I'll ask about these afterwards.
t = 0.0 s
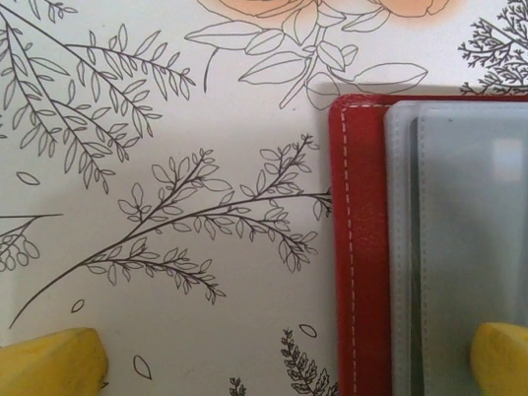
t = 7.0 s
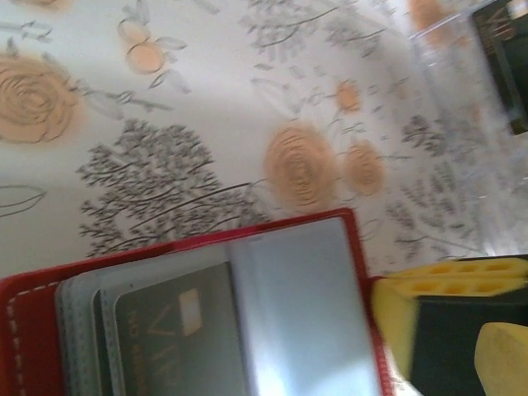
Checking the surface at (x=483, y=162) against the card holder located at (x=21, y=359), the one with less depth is the card holder located at (x=21, y=359).
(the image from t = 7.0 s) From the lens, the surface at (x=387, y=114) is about 215 mm away.
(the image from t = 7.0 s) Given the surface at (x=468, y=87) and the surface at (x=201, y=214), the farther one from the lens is the surface at (x=468, y=87).
